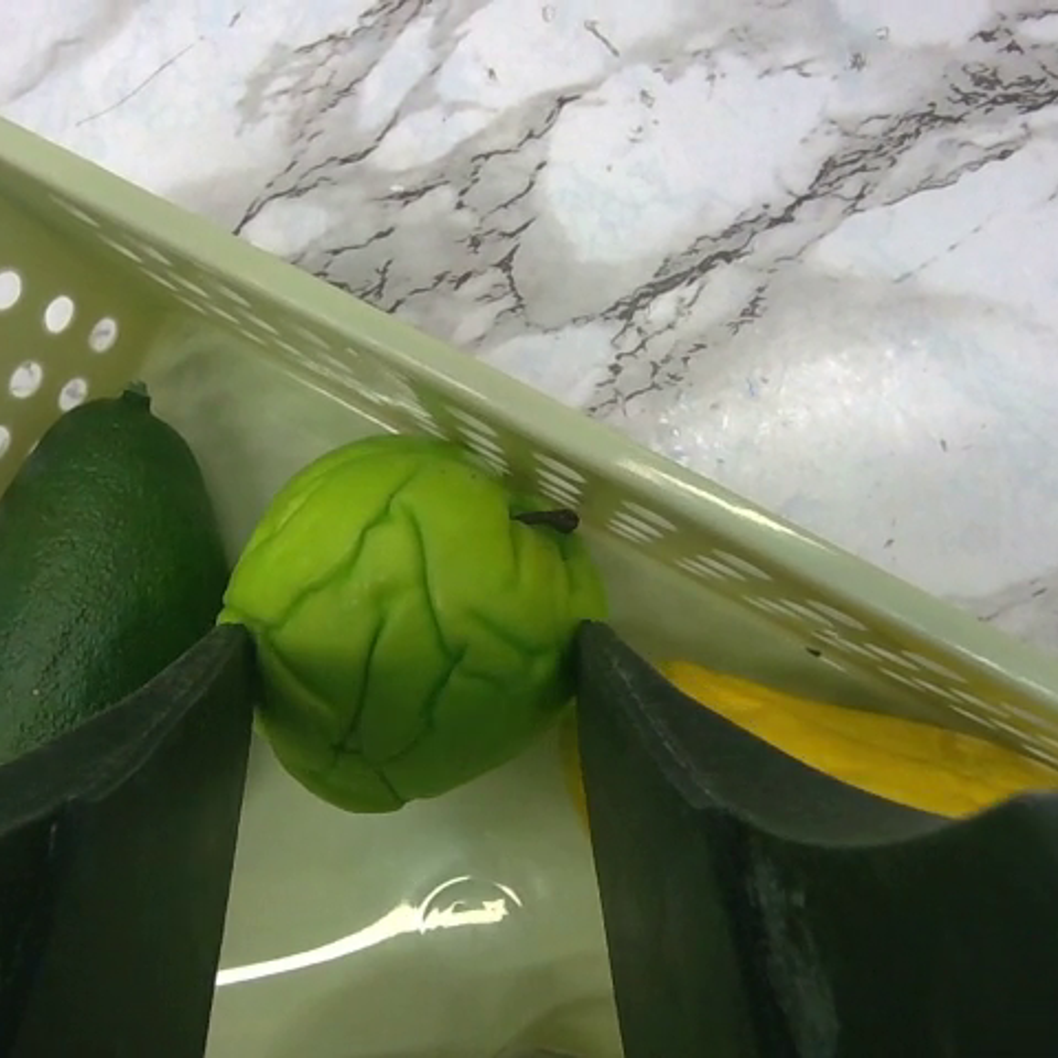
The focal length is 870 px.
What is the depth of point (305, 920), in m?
0.199
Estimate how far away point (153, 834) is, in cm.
8.9
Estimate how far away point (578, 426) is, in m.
0.113
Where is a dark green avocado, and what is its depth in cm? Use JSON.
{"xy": [76, 585], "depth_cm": 15.6}
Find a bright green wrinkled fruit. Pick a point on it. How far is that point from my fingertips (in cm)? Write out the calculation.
Where the fingertips would meet: pixel (420, 648), depth ~ 14.9 cm
Bright green wrinkled fruit: pixel (406, 616), depth ~ 12.7 cm
Ahead = object depth - fingertip depth = 12.7 - 14.9 = -2.2 cm
Right of the fingertips ~ -0.1 cm
Down from the fingertips ~ -0.8 cm
Distance = sqrt(ahead**2 + right**2 + down**2) = sqrt((-2.2)**2 + (-0.1)**2 + (-0.8)**2) = 2.3 cm
